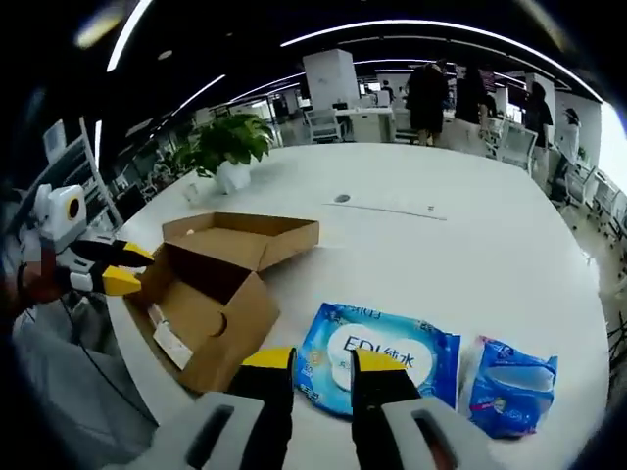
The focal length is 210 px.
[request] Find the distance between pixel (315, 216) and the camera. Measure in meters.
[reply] 0.462m.
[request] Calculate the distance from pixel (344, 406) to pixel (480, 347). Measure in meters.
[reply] 0.149m.
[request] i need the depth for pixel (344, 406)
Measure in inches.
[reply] 6.1in.
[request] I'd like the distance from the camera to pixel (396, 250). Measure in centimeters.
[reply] 33.9cm.
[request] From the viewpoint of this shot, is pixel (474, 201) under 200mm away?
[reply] Nope.
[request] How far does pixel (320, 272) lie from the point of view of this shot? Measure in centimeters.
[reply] 33.2cm.
